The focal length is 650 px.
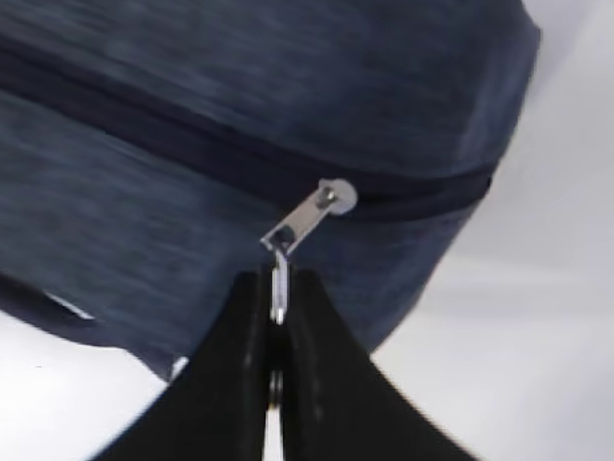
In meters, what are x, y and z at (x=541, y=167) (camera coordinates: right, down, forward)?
(0.113, -0.031, 0.321)

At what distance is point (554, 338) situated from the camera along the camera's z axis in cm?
31.8

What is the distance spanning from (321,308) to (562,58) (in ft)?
0.875

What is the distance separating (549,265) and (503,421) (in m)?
0.076

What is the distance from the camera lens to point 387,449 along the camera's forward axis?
0.069 meters

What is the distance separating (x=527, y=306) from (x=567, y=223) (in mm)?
43

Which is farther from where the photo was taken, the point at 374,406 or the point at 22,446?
the point at 22,446

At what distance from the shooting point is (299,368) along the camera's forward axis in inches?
3.39

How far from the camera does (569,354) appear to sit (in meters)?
0.317

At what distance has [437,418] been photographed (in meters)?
0.325

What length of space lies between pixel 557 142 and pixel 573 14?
0.063 meters

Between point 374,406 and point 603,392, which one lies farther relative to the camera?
point 603,392

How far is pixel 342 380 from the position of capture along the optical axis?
83 mm

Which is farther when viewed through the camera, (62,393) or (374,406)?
(62,393)

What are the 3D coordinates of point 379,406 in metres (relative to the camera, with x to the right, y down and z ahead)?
(0.008, 0.020, 0.078)

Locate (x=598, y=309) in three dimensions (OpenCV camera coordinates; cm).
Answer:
(13.4, 3.6, 31.5)

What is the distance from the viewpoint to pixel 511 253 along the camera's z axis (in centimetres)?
32.1

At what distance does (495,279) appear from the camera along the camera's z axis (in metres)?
0.322

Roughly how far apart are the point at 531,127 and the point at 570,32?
1.95 inches

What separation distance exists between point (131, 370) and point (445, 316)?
0.164 m

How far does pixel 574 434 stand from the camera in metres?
0.316
